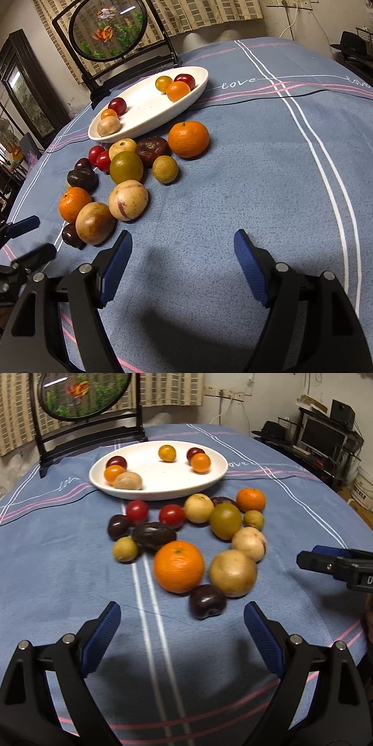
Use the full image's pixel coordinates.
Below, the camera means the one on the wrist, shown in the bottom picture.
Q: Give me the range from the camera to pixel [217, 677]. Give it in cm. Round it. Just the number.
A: 11
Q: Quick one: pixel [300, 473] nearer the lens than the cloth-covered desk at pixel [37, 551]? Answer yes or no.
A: no
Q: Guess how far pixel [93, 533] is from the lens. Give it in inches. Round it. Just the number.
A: 8
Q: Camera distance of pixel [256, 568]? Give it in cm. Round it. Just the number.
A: 15
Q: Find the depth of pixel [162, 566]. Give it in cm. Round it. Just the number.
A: 14
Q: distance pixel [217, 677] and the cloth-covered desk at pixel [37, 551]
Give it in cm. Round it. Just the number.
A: 26
